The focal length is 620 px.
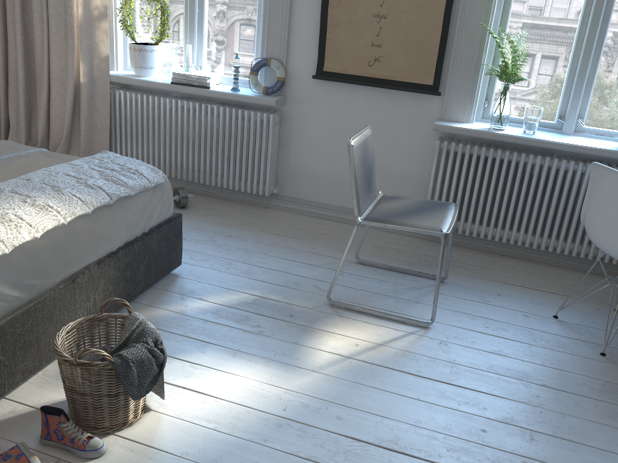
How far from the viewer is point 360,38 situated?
11.9 ft

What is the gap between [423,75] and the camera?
359 centimetres

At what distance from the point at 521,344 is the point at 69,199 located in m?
2.02

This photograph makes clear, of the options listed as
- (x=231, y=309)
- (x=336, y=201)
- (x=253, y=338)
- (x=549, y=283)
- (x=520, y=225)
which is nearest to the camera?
(x=253, y=338)

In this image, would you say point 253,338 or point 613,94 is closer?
point 253,338

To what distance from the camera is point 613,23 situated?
334cm

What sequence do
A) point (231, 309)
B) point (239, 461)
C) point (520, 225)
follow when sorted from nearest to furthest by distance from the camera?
point (239, 461), point (231, 309), point (520, 225)

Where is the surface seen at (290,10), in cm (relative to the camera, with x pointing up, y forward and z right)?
(134, 375, -11)

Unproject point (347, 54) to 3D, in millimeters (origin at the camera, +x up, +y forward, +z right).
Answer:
(1060, 3698, 229)

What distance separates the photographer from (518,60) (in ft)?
10.8

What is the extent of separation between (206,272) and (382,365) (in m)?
1.10

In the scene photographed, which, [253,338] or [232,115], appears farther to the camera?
[232,115]

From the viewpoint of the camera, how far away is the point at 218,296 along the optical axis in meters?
2.95

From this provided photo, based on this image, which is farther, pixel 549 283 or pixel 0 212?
pixel 549 283

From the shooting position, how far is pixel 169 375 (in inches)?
91.9

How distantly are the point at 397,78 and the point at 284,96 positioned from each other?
0.73 m

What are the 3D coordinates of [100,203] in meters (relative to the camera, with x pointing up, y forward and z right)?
(0.11, 2.42, -0.82)

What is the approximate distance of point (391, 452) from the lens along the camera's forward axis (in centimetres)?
206

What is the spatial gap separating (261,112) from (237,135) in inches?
10.0

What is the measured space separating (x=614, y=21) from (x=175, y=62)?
8.93 ft

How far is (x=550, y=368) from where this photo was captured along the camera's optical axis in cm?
262

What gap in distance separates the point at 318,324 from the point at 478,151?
1498mm

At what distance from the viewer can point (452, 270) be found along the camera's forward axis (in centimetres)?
347
